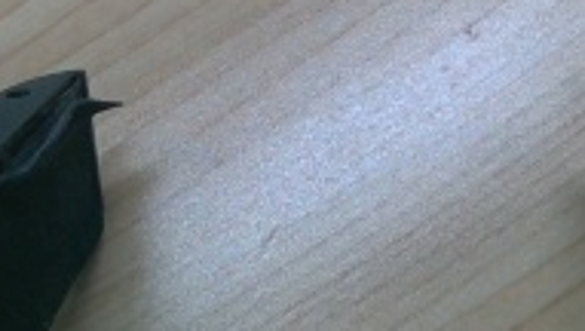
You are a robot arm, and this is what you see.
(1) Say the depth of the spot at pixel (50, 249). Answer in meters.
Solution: 0.082 meters
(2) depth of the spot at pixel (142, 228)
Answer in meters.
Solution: 0.105 meters
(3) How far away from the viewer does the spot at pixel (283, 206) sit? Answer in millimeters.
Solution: 105 millimeters
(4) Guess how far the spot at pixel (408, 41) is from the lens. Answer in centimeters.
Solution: 11.6 centimeters
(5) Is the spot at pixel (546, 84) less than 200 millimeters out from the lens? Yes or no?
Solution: Yes
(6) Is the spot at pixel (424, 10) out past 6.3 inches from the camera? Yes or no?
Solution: No
